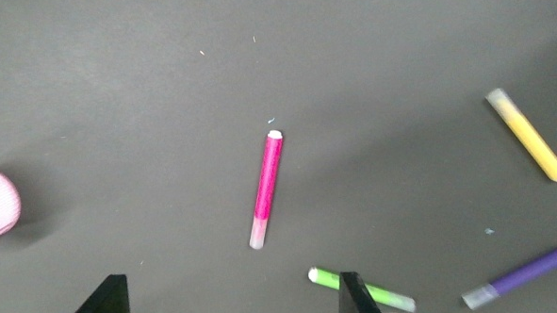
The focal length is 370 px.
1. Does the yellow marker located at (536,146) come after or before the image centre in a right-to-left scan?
before
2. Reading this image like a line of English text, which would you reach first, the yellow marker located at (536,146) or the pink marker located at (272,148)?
the pink marker
